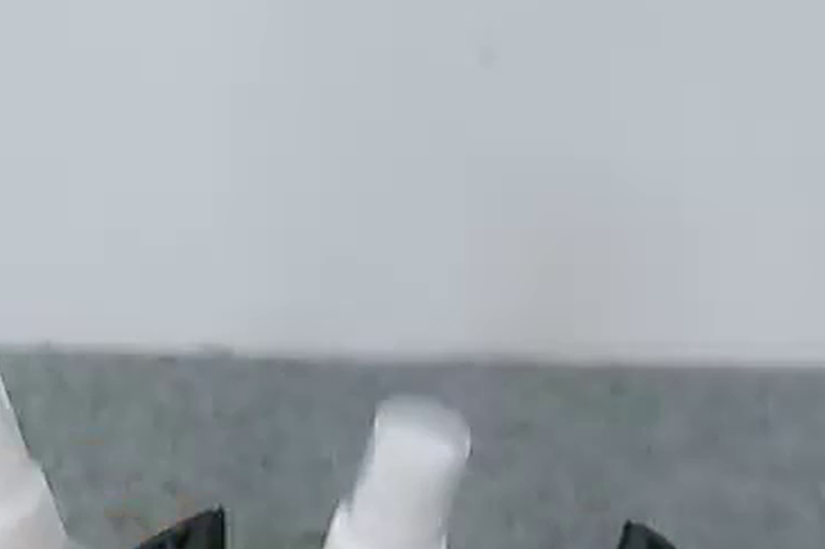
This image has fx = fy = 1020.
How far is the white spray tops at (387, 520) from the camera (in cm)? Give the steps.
True size ≈ 2.1 cm
Opposite edges: (338, 508), (445, 535)
Size in the image = √((445 - 338)² + (535 - 508)²) = 110 px
Distance from the camera = focal length · true size / size in the image = 1020 · 2.1 / 110 = 19.5 cm
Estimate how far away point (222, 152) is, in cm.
38.1
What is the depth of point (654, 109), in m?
0.371
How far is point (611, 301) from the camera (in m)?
0.424
